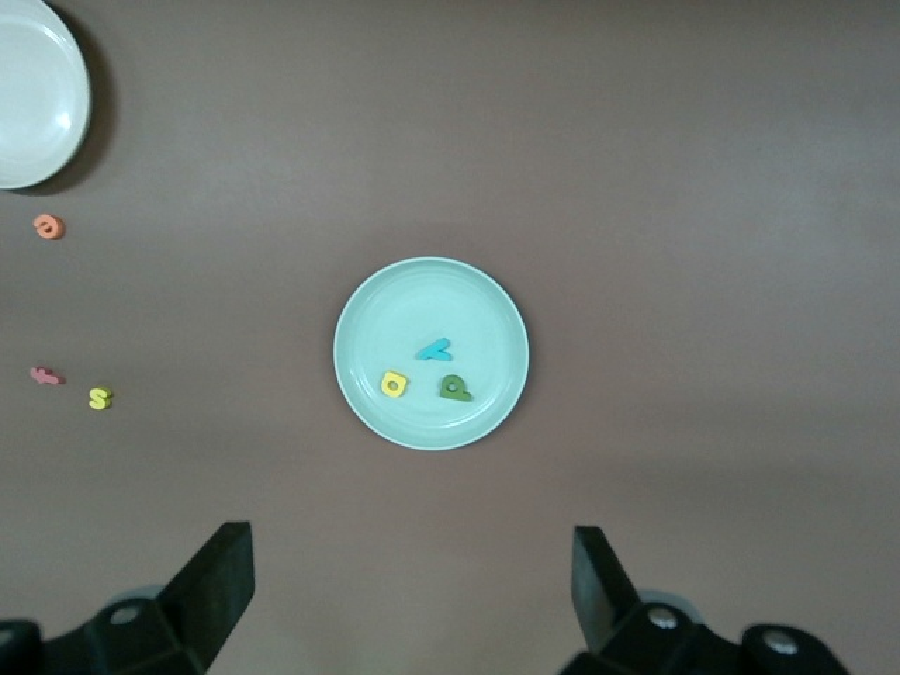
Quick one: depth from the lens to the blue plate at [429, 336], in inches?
22.4
